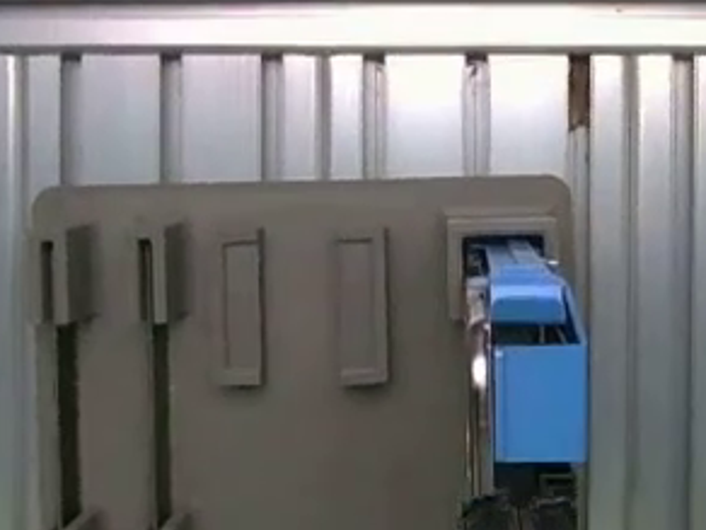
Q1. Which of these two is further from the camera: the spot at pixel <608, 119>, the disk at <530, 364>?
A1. the spot at pixel <608, 119>

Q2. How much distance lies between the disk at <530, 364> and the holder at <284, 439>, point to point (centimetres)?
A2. approximately 18.2 centimetres

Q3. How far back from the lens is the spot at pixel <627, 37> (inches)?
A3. approximately 13.9 inches

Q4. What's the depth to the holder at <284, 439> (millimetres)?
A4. approximately 378 millimetres

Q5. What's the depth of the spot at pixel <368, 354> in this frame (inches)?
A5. approximately 14.3 inches

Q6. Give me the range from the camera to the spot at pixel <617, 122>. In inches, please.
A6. approximately 14.1 inches

